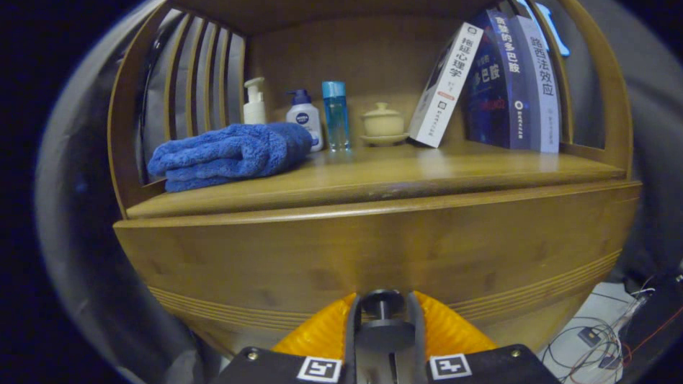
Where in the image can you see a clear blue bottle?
(336,115)

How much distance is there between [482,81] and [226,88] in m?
0.463

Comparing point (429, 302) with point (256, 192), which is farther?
point (256, 192)

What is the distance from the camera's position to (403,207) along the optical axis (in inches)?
4.89

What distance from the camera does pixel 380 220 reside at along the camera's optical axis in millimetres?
125

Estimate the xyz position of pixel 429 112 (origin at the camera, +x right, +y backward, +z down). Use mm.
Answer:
(111, -282, -124)

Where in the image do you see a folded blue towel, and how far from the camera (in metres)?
[230, 155], 0.201 metres

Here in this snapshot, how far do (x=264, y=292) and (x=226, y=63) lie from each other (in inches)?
18.73

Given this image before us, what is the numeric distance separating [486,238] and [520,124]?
22.7 cm

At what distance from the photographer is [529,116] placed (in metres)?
0.222

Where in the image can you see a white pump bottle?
(253, 103)

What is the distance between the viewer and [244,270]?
141mm

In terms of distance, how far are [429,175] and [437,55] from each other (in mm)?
432

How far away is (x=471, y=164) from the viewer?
166mm

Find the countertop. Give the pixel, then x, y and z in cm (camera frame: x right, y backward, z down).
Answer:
(381, 174), at (2.7, -16.0, -1.4)

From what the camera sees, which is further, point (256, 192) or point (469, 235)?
point (256, 192)

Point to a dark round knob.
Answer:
[382,309]

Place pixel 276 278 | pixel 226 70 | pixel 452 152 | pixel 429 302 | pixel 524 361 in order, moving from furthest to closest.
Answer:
pixel 226 70 > pixel 452 152 > pixel 276 278 > pixel 429 302 > pixel 524 361

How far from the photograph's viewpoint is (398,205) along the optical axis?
0.126 meters

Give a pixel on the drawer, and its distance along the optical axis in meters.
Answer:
(381, 250), 0.129 meters

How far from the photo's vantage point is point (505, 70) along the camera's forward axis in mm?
215

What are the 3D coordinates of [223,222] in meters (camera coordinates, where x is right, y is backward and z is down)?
(-0.074, -0.133, 0.020)

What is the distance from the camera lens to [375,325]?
0.102 meters
